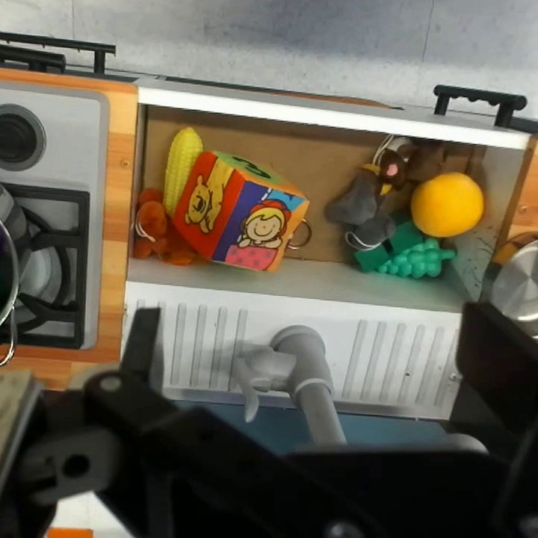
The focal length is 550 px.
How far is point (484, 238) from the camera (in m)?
0.500
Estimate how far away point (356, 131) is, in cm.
51.9
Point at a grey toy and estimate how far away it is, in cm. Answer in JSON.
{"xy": [353, 203], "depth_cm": 53.0}
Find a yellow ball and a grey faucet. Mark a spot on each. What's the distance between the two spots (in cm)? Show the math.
Yellow ball: at (446, 203), depth ≈ 49.7 cm
Grey faucet: at (300, 341), depth ≈ 50.2 cm
Difference in the image plane ≈ 18.1 cm
Depth difference = 50.2 - 49.7 = 0.5 cm
Straight-line distance = √(difference in the image plane² + depth difference²) = √(18.1² + 0.5²) = 18.1 cm
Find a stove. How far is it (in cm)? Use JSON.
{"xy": [69, 149], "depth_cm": 42.4}
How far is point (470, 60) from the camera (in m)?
0.976
